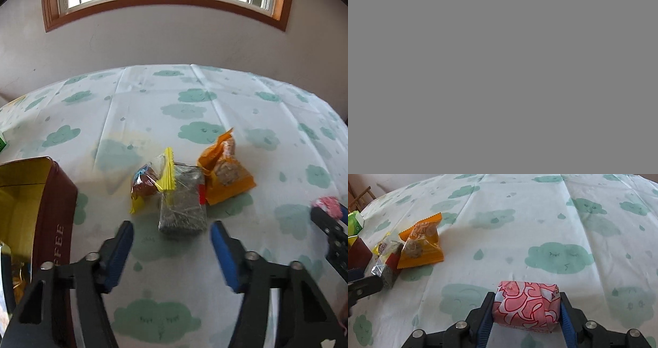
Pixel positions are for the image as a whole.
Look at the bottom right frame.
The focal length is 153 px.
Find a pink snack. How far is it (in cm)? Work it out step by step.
Position in the image: (526, 304)
Edges: (493, 303), (560, 309)
Apparent size = √((560 - 493)² + (309 - 303)²) = 67 px
Real size ≈ 4.6 cm
Depth = focal length · real size / apparent size = 153 · 4.6 / 67 = 10.5 cm
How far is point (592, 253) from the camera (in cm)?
15.8
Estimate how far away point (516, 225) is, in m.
0.20
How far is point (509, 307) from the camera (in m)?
0.10
